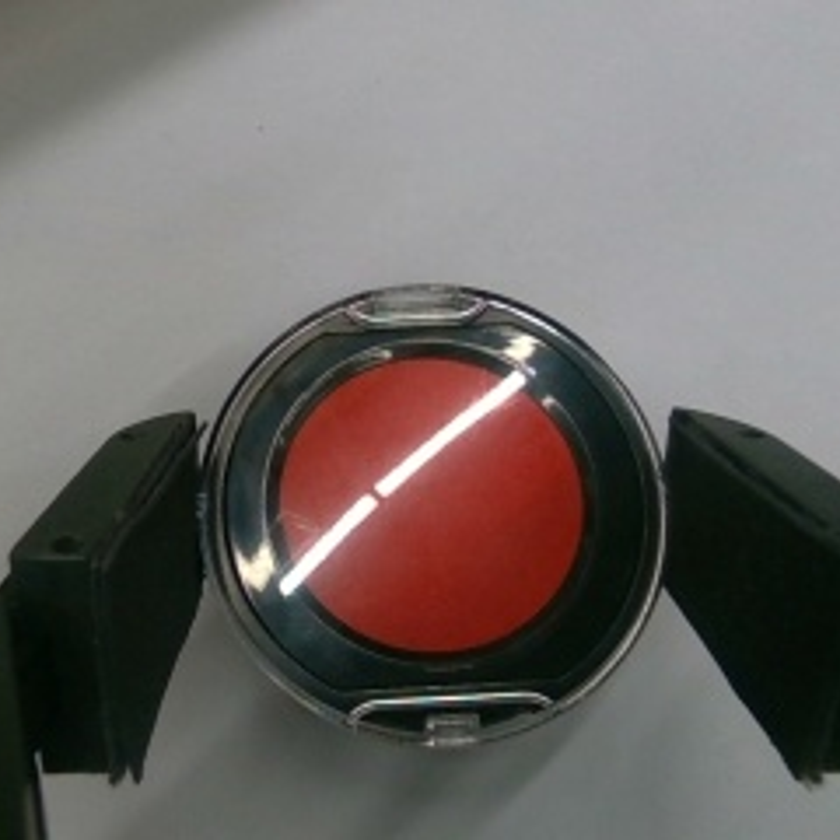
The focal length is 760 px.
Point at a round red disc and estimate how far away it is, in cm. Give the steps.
Pixel: (428, 491)
Edge pixels: (281, 505), (582, 505)
Size in pixels = 582 - 281 = 301 px
Physical size ≈ 3.4 cm
Depth = focal length · physical size / size in pixels = 760 · 3.4 / 301 = 8.6 cm
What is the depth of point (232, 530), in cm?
8.5
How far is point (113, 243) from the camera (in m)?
0.152
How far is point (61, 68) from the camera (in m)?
0.171
